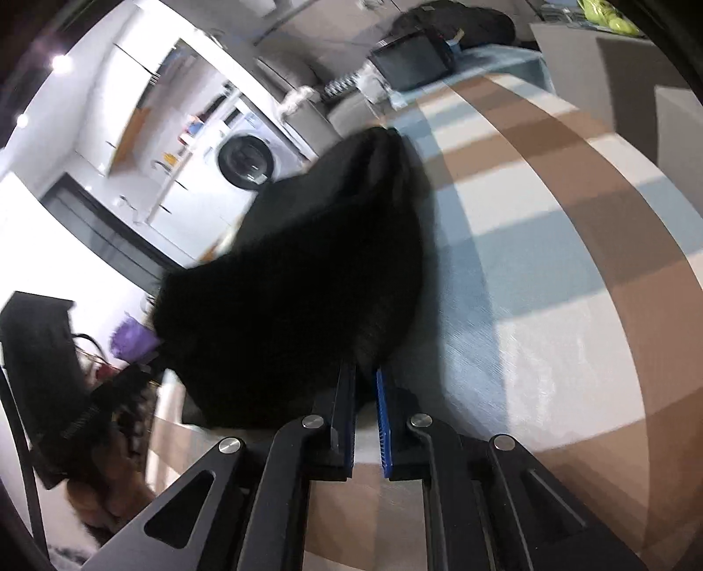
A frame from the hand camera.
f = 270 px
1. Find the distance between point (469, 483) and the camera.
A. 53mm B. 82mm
A
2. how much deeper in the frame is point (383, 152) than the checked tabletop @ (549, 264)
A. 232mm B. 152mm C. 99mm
C
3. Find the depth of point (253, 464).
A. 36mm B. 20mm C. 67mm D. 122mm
C
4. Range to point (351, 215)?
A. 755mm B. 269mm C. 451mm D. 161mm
D
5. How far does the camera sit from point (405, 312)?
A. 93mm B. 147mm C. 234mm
B
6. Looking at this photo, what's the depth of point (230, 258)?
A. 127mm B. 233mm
A
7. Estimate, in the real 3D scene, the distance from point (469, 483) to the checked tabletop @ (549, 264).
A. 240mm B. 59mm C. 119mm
C
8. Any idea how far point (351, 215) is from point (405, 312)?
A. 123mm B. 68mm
B
